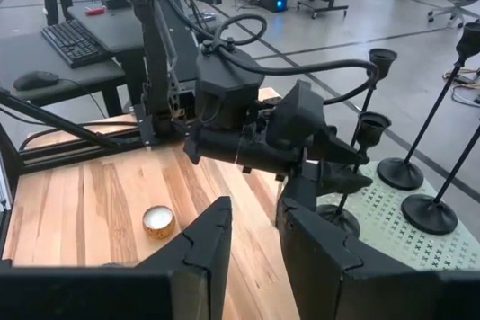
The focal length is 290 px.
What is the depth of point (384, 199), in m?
0.441
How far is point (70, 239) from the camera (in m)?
0.565
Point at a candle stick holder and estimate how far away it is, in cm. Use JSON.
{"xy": [400, 174], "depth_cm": 46.0}
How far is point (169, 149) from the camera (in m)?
0.775
